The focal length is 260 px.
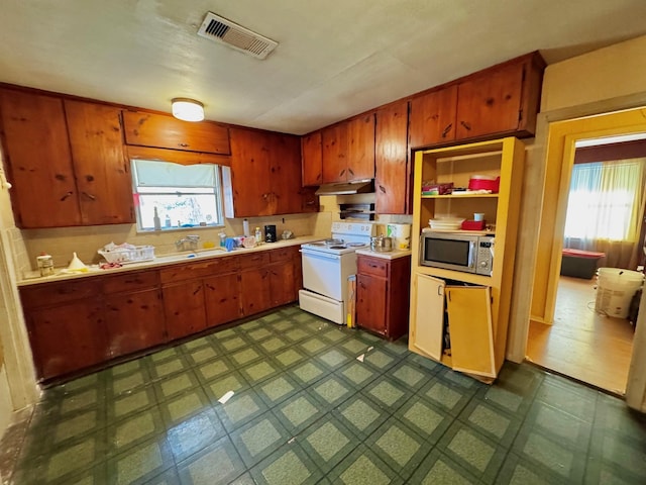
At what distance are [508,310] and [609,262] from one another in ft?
15.0

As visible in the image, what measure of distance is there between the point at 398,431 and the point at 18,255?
3.29 meters

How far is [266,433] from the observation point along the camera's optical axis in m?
1.73

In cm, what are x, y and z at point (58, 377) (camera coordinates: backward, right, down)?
(-229, -232, 118)

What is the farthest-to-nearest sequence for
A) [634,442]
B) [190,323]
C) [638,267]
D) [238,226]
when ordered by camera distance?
[638,267]
[238,226]
[190,323]
[634,442]

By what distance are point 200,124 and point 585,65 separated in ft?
11.7

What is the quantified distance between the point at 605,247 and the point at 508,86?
513 centimetres

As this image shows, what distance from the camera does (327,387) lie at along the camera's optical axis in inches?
84.2

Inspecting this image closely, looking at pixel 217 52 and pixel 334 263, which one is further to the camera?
pixel 334 263

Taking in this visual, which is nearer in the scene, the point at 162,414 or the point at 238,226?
the point at 162,414

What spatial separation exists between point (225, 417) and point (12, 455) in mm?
1238

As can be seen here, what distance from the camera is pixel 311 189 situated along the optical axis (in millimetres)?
4246

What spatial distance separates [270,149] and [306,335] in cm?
257

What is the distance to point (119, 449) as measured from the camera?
5.42 feet

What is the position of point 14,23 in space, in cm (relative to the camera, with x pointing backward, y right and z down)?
(-141, -166, -118)

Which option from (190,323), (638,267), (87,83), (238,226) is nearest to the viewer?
(87,83)

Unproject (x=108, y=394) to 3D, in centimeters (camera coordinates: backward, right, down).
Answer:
(-215, -176, 125)

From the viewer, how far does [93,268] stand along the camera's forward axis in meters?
2.51

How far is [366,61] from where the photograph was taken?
6.26ft

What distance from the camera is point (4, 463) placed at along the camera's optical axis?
1550mm

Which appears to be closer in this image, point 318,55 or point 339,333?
point 318,55

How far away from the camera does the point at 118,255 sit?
2.65 metres

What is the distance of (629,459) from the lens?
59.6 inches
